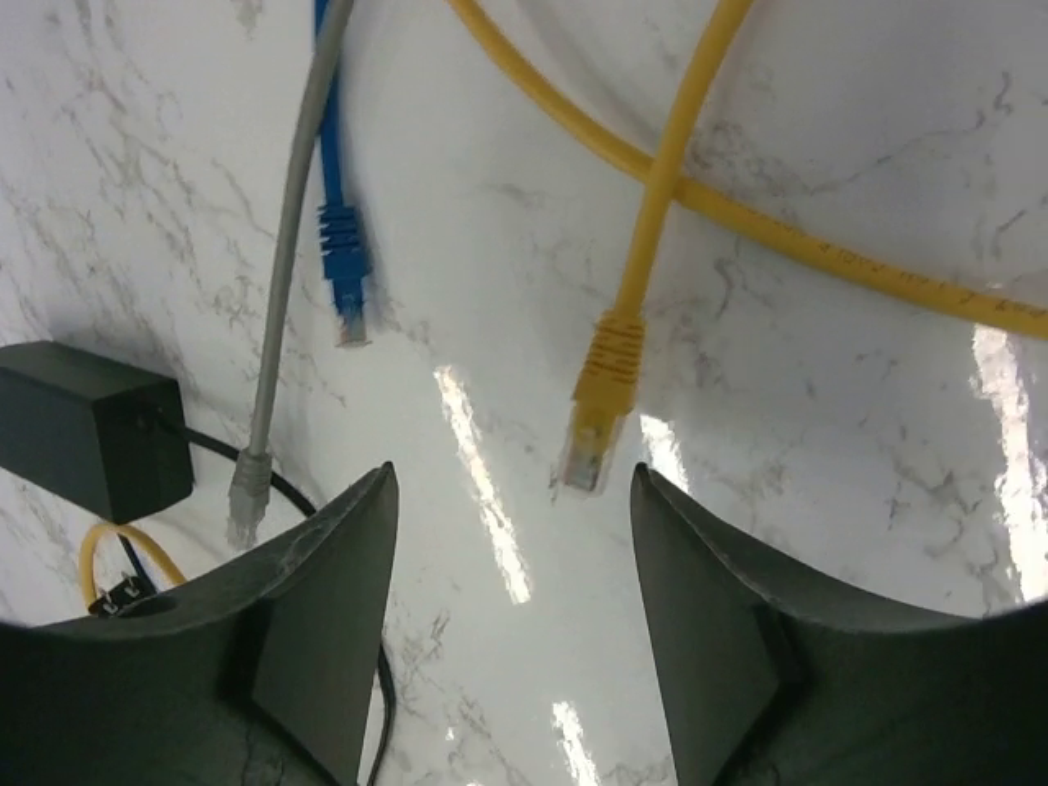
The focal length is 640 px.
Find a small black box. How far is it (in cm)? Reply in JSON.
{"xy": [84, 434], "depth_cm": 25.8}
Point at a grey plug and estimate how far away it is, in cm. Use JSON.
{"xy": [246, 492], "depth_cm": 23.7}
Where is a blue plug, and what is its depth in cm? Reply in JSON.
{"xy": [344, 264], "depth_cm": 19.4}
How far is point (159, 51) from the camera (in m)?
0.221
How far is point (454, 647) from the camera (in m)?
0.240
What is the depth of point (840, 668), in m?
0.052
